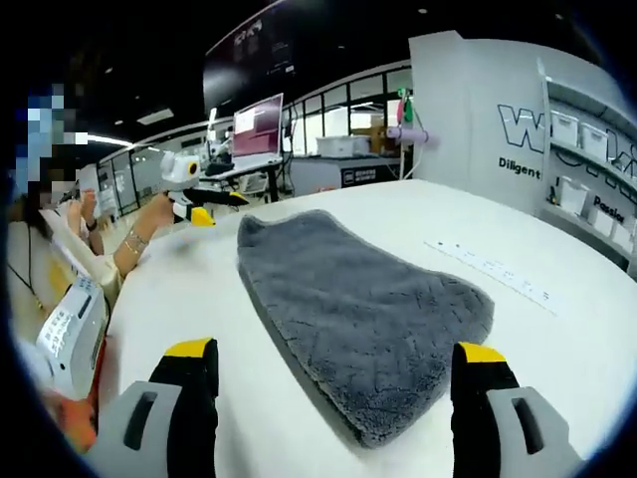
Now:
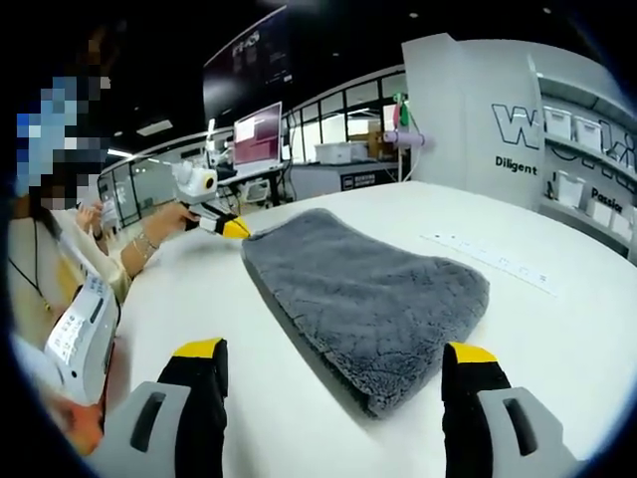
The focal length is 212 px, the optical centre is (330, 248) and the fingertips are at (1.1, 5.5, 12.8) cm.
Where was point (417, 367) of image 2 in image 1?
[415, 404]
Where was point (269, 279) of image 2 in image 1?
[261, 291]
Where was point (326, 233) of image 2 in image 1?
[325, 238]
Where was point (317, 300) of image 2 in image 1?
[312, 321]
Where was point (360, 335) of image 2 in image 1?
[357, 366]
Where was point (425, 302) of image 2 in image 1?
[428, 328]
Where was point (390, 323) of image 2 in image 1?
[389, 352]
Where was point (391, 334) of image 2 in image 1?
[390, 366]
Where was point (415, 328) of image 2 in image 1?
[417, 360]
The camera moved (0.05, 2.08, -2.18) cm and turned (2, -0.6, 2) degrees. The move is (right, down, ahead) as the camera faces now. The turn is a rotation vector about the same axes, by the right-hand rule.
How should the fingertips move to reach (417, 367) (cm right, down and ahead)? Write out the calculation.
In image 1: (415, 404)
Lens distortion: too large to triangulate
Depth ≈ 11.7 cm
Right of the camera ≈ 5.9 cm
Down from the camera ≈ 7.9 cm
Offset = (right, down, depth) − fingertips = (5.9, 7.9, 11.7) − (1.1, 5.5, 12.8) = (4.8, 2.4, -1.1) cm
Between the fingers? no
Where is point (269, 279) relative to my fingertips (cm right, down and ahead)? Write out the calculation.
In image 1: (261, 291)
Lens distortion: too large to triangulate
Depth ≈ 23.4 cm
Right of the camera ≈ -7.0 cm
Down from the camera ≈ 3.5 cm
Offset = (right, down, depth) − fingertips = (-7.0, 3.5, 23.4) − (1.1, 5.5, 12.8) = (-8.1, -2.0, 10.6) cm
Between the fingers? no
